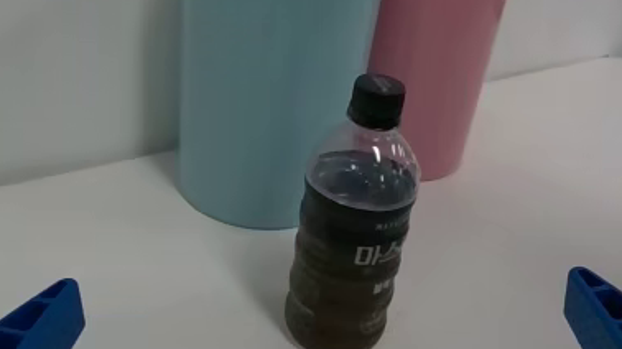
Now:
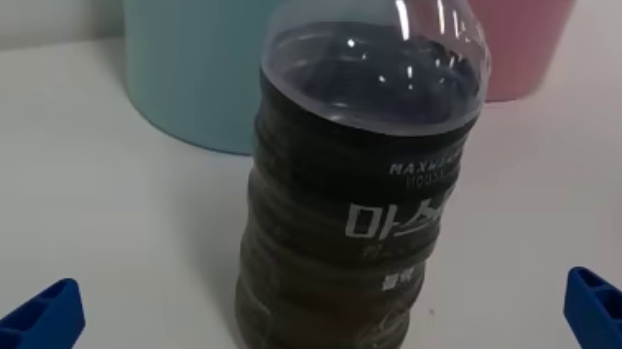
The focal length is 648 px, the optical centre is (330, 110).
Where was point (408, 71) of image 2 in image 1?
[381, 178]
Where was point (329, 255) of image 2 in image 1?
[346, 275]
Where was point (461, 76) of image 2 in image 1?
[406, 178]
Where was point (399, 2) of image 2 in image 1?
[374, 147]
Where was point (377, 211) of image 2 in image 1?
[370, 249]
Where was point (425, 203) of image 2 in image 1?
[393, 243]
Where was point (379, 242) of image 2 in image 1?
[371, 266]
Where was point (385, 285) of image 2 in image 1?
[375, 290]
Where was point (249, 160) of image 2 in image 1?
[272, 232]
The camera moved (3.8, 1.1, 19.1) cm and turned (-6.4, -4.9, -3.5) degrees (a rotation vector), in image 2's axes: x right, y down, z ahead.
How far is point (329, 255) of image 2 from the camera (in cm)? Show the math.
In image 1: (346, 275)
Lens distortion: small
Without the rotation = (346, 275) rotated by (6.4, 4.9, 3.5) degrees = (393, 203)
Shift in x = 393 − 329 = 64 px
Pixels from centre = 393 − 330 = 63 px
Depth = (focal length × move right − pixels from centre × move ahead) ÷ shift = (648 × 3.8 − 63 × 19.1) ÷ 64 = (2462.4 − 1203.3) ÷ 64 = 1259.1 ÷ 64 = 19.7 cm
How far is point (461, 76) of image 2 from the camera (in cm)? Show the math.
In image 1: (406, 178)
Lens distortion: small
Without the rotation = (406, 178) rotated by (6.4, 4.9, 3.5) degrees = (460, 112)
Shift in y = 112 − 76 = 36 px
Pixels from centre = 112 − 110 = 2 px
Depth = (focal length × move down − pixels from centre × move ahead) ÷ shift = (648 × 1.1 − 2 × 19.1) ÷ 36 = (712.8 − 38.2) ÷ 36 = 674.6 ÷ 36 = 18.7 cm
